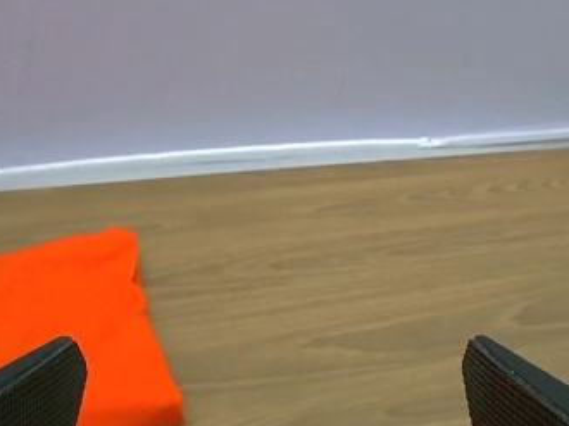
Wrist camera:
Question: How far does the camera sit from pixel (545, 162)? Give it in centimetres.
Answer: 76.2 cm

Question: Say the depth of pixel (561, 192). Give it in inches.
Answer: 28.4 in

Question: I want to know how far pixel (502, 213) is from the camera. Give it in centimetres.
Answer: 68.9 cm

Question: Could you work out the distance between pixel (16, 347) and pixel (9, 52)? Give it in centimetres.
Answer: 28.4 cm

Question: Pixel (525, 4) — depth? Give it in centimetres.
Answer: 71.1 cm

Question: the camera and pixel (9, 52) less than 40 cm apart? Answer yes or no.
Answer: no

